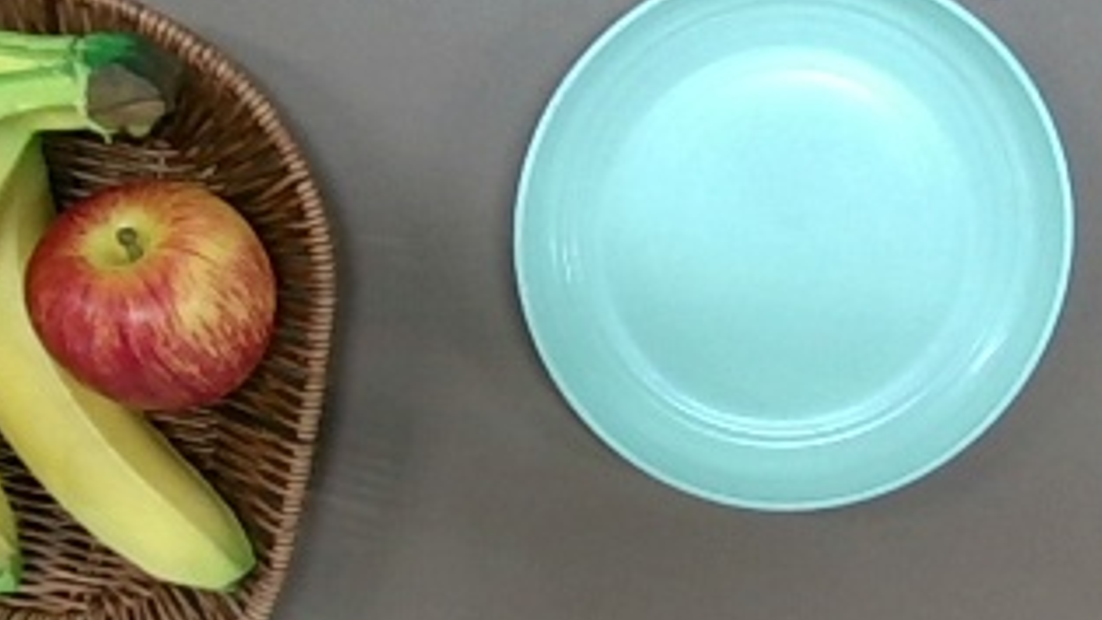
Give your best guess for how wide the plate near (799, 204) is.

Roughly 0.197 m.

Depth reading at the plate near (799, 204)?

0.497 m or so.

